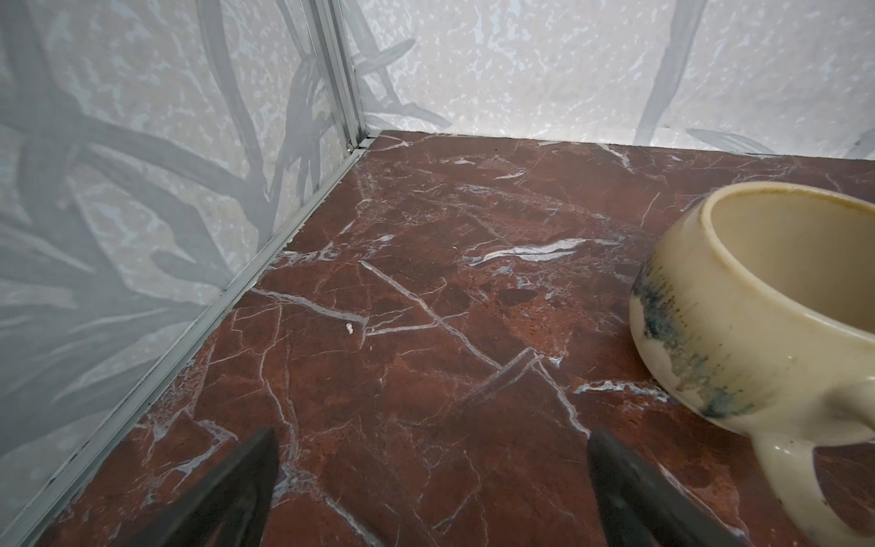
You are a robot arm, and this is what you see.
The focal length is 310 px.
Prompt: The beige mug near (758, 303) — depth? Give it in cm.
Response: Approx. 10.9 cm

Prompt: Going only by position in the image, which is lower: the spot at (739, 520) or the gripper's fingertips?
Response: The spot at (739, 520)

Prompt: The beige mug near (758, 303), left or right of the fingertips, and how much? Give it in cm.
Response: Right: 11.6 cm

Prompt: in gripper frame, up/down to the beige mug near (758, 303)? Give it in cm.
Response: Up: 2.9 cm

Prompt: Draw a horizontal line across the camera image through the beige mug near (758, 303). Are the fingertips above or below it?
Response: Below

